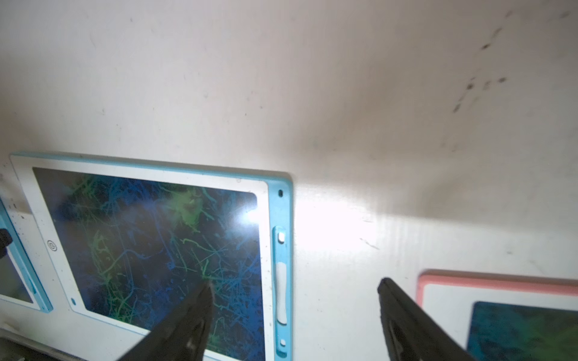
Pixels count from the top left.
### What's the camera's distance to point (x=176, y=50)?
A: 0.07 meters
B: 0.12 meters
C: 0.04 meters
B

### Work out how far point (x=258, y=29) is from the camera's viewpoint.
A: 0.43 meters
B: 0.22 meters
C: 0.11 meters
C

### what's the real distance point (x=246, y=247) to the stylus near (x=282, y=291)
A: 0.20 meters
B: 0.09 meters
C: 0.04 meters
C

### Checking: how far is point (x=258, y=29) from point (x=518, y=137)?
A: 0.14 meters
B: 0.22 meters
A

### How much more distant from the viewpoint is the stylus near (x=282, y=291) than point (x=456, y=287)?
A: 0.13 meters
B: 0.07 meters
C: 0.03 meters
C

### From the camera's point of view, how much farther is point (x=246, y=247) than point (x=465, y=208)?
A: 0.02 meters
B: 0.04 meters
B

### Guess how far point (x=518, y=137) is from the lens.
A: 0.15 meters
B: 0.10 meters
B

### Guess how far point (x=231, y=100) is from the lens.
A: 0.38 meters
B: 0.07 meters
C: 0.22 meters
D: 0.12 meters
D

